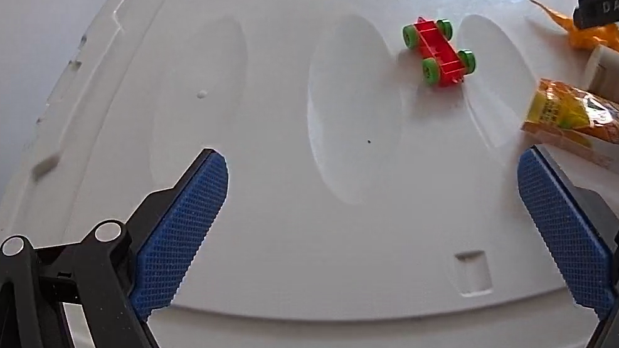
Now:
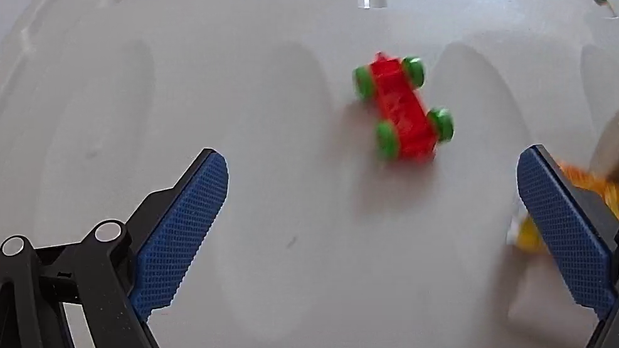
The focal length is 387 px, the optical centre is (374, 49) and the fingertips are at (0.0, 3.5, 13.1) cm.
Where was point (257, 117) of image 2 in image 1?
[333, 63]
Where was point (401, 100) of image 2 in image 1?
[437, 49]
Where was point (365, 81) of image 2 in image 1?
[412, 35]
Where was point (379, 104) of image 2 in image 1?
[423, 50]
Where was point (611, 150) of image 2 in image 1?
[588, 71]
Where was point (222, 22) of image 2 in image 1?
[293, 3]
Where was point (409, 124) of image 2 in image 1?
[444, 62]
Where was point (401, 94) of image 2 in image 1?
[436, 45]
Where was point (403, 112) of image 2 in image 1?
[439, 56]
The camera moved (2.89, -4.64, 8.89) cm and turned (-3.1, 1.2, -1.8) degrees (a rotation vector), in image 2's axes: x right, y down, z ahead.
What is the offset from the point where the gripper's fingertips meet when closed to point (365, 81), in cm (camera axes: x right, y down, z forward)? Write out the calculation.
Same point in image 1: (412, 35)
Lens distortion: small
Corrected for the turn = (412, 35) rotated by (3.1, -1.2, 1.8) degrees = (405, 15)
Shift in y = 15 − 81 = -66 px
Pixels from centre = 15 − 49 = -34 px
Depth = (focal length × move down − pixels from centre × move ahead) / shift = (387 × (-4.64) − (-34) × 8.89) / (-66) = (-1795.68 − (-302.26)) / (-66) = -1493.42 / (-66) = 22.6 cm
Right of the camera = (x − centre x) × depth / focal length = (365 − 374) × 22.6 / 387 = -0.5 cm
Down from the camera = (y − centre y) × depth / focal length = (81 − 49) × 22.6 / 387 = 1.9 cm
From the fingertips = (right, down, depth) − fingertips = (-0.5, 1.9, 22.6) − (0.0, 3.5, 13.1) = (-0.5, -1.6, 9.5) cm
Would the fingertips close on that exact spot? no
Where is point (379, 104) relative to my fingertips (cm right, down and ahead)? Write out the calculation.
Same point in image 1: (423, 50)
Lens distortion: small
Corrected for the turn = (423, 50) rotated by (3.1, -1.2, 1.8) degrees = (415, 30)
Shift in y = 30 − 104 = -74 px
Pixels from centre = 30 − 49 = -19 px
Depth = (focal length × move down − pixels from centre × move ahead) / shift = (387 × (-4.64) − (-19) × 8.89) / (-74) = (-1795.68 − (-168.91)) / (-74) = -1626.77 / (-74) = 22.0 cm
Right of the camera = (x − centre x) × depth / focal length = (379 − 374) × 22.0 / 387 = 0.3 cm
Down from the camera = (y − centre y) × depth / focal length = (104 − 49) × 22.0 / 387 = 3.1 cm
From the fingertips = (right, down, depth) − fingertips = (0.3, 3.1, 22.0) − (0.0, 3.5, 13.1) = (0.3, -0.4, 8.9) cm
Would the fingertips close on that exact spot? no
